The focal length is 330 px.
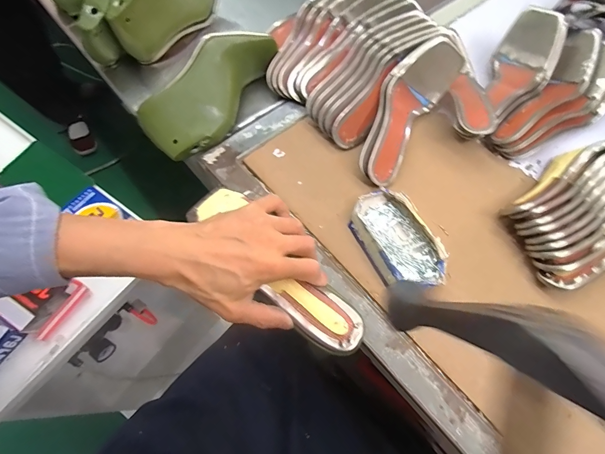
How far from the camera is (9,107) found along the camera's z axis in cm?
133.3

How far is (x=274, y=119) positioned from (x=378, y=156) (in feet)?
0.589

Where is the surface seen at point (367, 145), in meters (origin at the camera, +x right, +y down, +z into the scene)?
(0.087, -0.107, 0.434)

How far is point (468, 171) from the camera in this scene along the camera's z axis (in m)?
0.457

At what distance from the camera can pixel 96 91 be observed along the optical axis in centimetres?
154.7

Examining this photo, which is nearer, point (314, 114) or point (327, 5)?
point (314, 114)

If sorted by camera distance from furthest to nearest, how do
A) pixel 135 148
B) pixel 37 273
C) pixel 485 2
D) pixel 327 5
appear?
1. pixel 135 148
2. pixel 485 2
3. pixel 327 5
4. pixel 37 273

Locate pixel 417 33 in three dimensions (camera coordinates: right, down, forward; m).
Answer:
(0.166, -0.275, 0.467)

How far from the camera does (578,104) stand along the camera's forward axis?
44.1cm

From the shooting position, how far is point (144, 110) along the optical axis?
46.7cm

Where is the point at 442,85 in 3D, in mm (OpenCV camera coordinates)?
(204, -204, 470)

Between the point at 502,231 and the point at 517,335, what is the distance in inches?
13.92

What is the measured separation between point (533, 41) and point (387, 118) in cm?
26.1

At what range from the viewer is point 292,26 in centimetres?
53.9

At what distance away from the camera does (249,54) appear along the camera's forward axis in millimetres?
497

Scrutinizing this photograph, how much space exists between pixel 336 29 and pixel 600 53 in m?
0.380

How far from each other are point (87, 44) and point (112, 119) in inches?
42.67

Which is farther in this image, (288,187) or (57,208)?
(288,187)

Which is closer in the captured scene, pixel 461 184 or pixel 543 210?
pixel 543 210

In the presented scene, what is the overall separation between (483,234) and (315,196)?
22.4 cm

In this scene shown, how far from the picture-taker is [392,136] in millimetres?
441

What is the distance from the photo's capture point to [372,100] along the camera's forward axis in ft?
1.516

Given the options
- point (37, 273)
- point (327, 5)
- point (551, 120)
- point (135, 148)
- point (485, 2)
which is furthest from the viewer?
point (135, 148)
